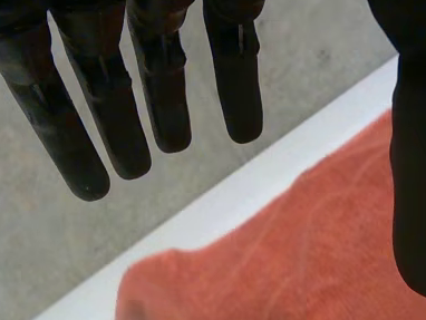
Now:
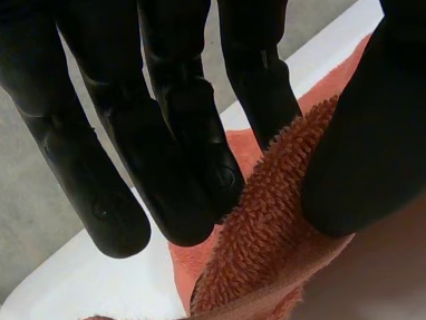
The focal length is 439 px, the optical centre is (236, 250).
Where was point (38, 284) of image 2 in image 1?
out of view
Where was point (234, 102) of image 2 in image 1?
[197, 198]
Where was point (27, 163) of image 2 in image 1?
out of view
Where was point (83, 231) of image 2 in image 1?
[38, 317]
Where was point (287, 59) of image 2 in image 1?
[250, 161]
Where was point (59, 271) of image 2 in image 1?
out of view
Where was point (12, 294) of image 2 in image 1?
out of view
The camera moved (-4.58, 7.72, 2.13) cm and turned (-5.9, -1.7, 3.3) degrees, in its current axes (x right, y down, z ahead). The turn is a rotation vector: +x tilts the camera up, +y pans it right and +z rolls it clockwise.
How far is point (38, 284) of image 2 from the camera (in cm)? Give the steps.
Same point in image 1: out of view, so can't triangulate
Depth ≈ 58.9 cm
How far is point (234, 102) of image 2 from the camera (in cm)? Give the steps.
Same point in image 1: (197, 198)
Lens distortion: small
Without the rotation = (197, 198) rotated by (5.9, 1.7, -3.3) degrees = (205, 154)
Parallax in y = 154 - 102 = 52 px
Pixels from centre = 154 - 250 = -96 px
Depth = (focal length · move down - pixels from centre · move ahead) / parallax = (439 · 7.72 - (-96) · 2.13) / 52 = (3389.08 - (-204.48)) / 52 = 3593.56 / 52 = 69.1 cm
